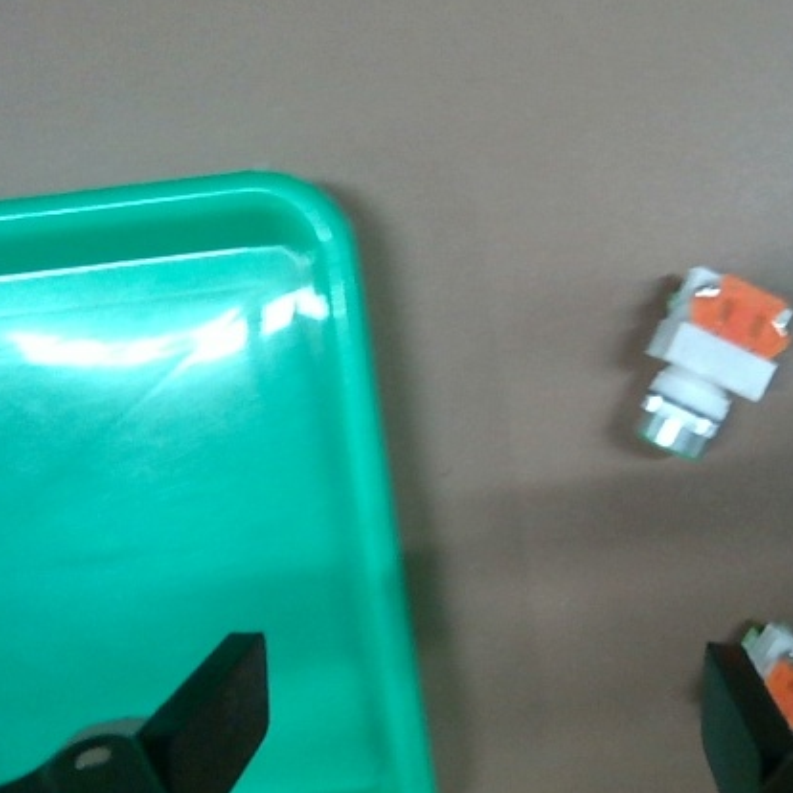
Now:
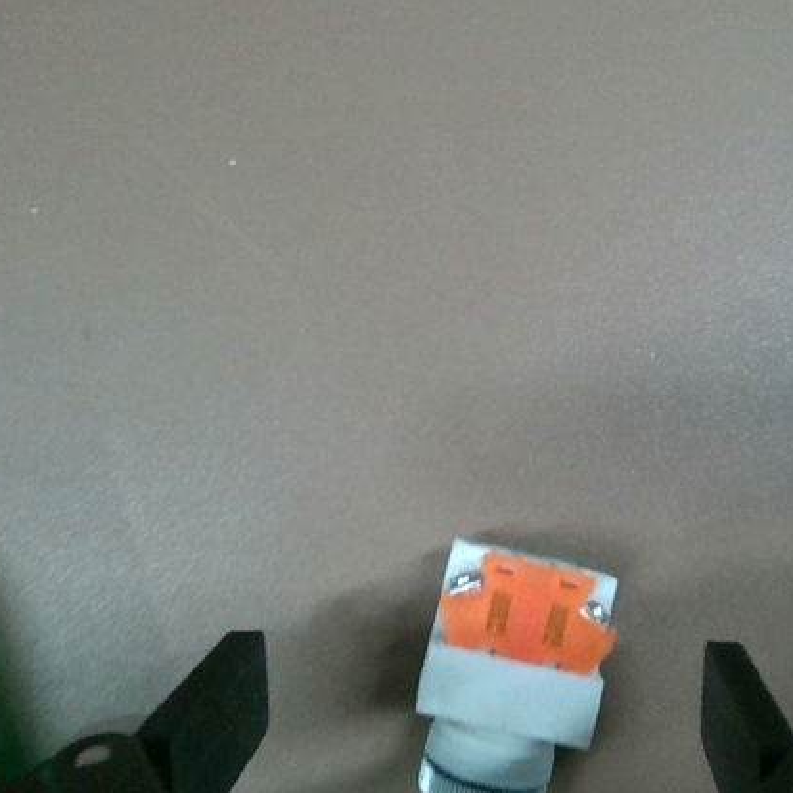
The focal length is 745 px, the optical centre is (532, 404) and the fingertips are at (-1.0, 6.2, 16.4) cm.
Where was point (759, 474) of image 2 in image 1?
out of view
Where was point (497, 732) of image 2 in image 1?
[708, 381]
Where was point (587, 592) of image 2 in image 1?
[777, 313]
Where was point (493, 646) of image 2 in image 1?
[717, 331]
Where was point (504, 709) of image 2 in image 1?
[717, 369]
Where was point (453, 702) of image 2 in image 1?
[688, 357]
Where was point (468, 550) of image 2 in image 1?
[711, 273]
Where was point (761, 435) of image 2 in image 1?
out of view
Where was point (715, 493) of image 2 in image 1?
out of view
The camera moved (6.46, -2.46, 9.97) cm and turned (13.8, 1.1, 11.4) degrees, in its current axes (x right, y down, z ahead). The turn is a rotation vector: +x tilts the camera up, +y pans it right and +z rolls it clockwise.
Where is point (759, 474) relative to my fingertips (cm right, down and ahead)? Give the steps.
Match in image 1: out of view, so can't triangulate
Depth by eye ≈ 18.7 cm
Right of the camera = (x − centre x) × depth / focal length = (759 − 532) × 18.7 / 745 = 5.7 cm
Down from the camera = (y − centre y) × depth / focal length = (474 − 404) × 18.7 / 745 = 1.8 cm
Offset = (right, down, depth) − fingertips = (5.7, 1.8, 18.7) − (-1.0, 6.2, 16.4) = (6.7, -4.4, 2.3) cm
Would closing now pinch that exact spot? no
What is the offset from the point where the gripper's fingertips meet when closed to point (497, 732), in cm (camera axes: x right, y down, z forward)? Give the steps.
Match in image 1: (708, 381)
Lens distortion: small
With the camera's turn undone = (708, 381) rotated by (-13.8, -1.1, -11.4) degrees = (706, 527)
Shift in x = 706 − 497 = 209 px
Pixels from centre = 706 − 532 = 174 px
Depth = (focal length × move right − pixels from centre × move ahead) / shift = (745 × 6.46 − 174 × 9.97) / 209 = (4812.7 − 1734.78) / 209 = 3077.92 / 209 = 14.7 cm
Right of the camera = (x − centre x) × depth / focal length = (497 − 532) × 14.7 / 745 = -0.7 cm
Down from the camera = (y − centre y) × depth / focal length = (732 − 404) × 14.7 / 745 = 6.5 cm
Offset = (right, down, depth) − fingertips = (-0.7, 6.5, 14.7) − (-1.0, 6.2, 16.4) = (0.3, 0.3, -1.7) cm
Would closing now pinch that exact spot? yes
